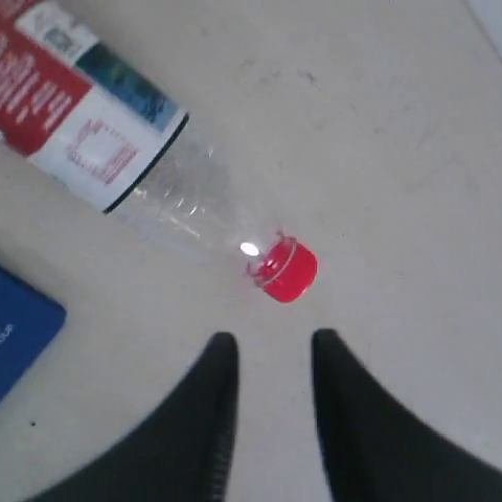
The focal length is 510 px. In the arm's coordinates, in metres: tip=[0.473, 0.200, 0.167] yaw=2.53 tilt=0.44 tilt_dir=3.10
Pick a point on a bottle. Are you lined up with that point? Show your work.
Bottle: at (174, 185)
Where the gripper would land: (158, 252)
Offset right in the image ≈ 0.009 m
Offset up in the image ≈ 0.037 m
Image right, in the arm's axes = (cos(yaw), sin(yaw)) = (cos(2.53), sin(2.53)) = (-0.819, 0.574)
Image up, in the arm's axes = (-sin(yaw), cos(yaw)) = (-0.574, -0.819)
Move = offset right · image right + offset up · image up = 0.009 · (-0.819, 0.574) + 0.037 · (-0.574, -0.819) = (-0.029, -0.025) m
New position = tip + move = (0.473, 0.200) + (-0.029, -0.025) = (0.444, 0.175) m
Length of the move = √((-0.029)² + (-0.025)²) = 0.038 m
Lined up (within 0.02 m)? 0.038 ≥ 0.02, so no
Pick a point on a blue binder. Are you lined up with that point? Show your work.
Blue binder: at (2, 323)
Where the gripper would land: (158, 252)
Offset right in the image ≈ -0.075 m
Offset up in the image ≈ -0.029 m
Image right, in the arm's axes = (cos(yaw), sin(yaw)) = (cos(2.53), sin(2.53)) = (-0.819, 0.574)
Image up, in the arm's axes = (-sin(yaw), cos(yaw)) = (-0.574, -0.819)
Move = offset right · image right + offset up · image up = -0.075 · (-0.819, 0.574) + (-0.029) · (-0.574, -0.819) = (0.078, -0.019) m
New position = tip + move = (0.473, 0.200) + (0.078, -0.019) = (0.551, 0.181) m
Length of the move = √(0.078² + (-0.019)²) = 0.080 m
Lined up (within 0.02 m)? 0.080 ≥ 0.02, so no
